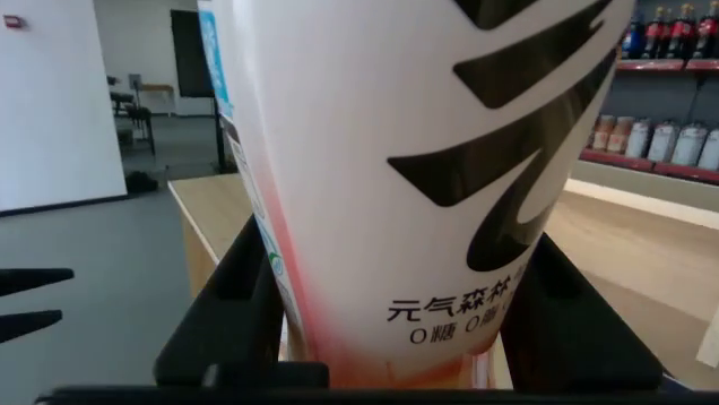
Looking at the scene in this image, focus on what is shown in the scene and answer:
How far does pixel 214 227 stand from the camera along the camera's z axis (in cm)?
76.3

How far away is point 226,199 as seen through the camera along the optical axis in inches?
36.53

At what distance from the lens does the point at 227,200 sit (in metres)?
0.919

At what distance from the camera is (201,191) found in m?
0.971

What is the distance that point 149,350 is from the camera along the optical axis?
156.2cm

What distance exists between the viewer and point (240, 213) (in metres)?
0.850

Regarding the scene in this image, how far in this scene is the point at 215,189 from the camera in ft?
3.282

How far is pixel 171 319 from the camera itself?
1.752 metres

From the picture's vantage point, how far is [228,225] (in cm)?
77.3

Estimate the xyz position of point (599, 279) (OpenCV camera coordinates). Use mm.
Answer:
(347, 112, 535)
